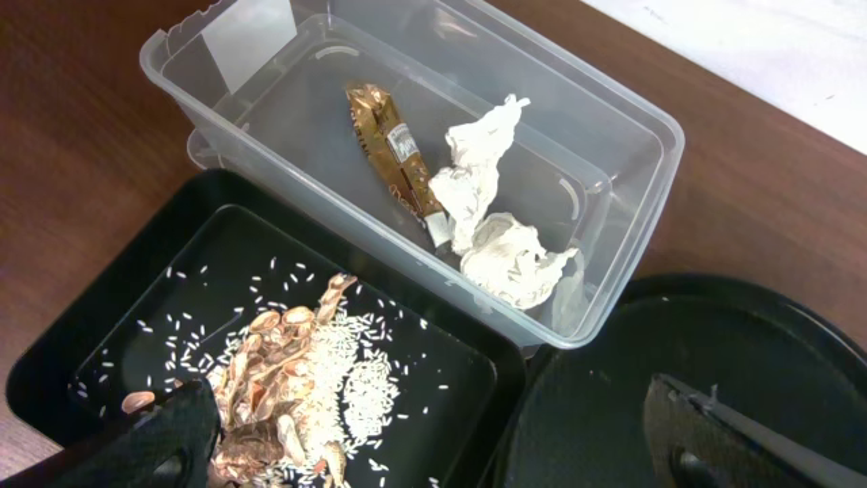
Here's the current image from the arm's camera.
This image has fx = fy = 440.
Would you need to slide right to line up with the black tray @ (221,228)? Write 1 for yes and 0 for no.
0
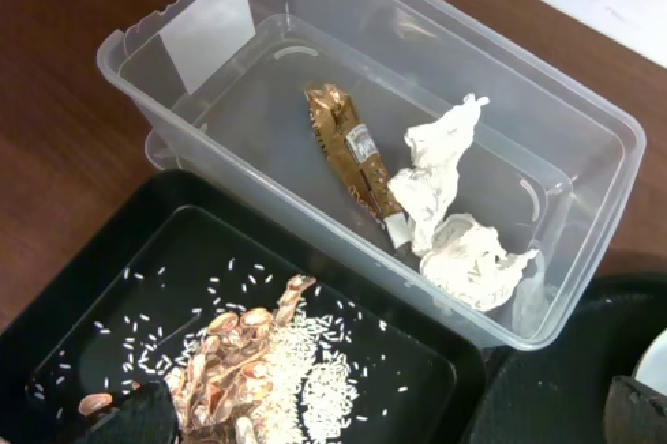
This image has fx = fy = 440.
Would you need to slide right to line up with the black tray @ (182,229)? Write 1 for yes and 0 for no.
0
